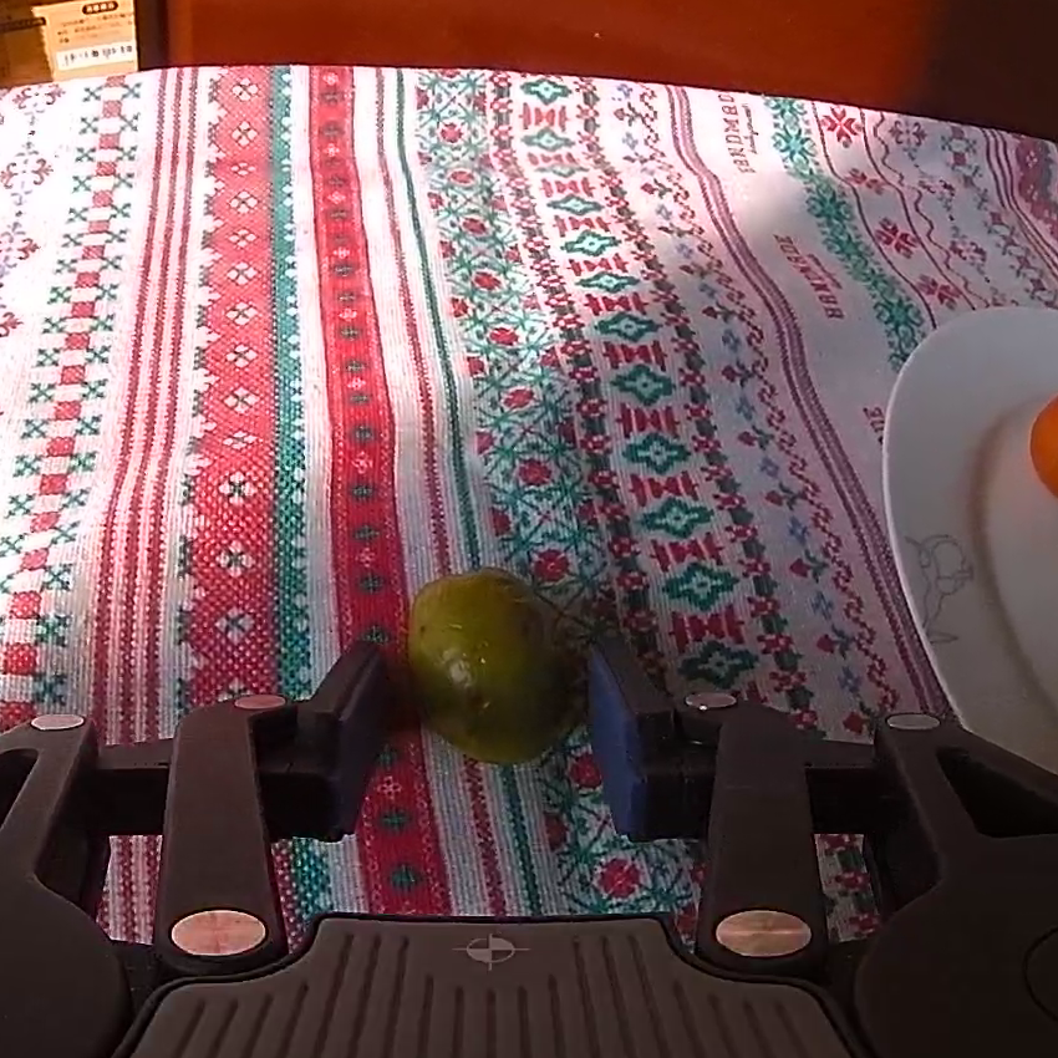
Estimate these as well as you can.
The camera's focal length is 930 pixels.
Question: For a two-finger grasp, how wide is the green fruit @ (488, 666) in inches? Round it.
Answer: 1 inch.

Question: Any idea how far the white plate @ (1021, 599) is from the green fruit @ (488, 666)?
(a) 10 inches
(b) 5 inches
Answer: (b)

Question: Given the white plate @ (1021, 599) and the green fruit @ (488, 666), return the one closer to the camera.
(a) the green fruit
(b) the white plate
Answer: (a)

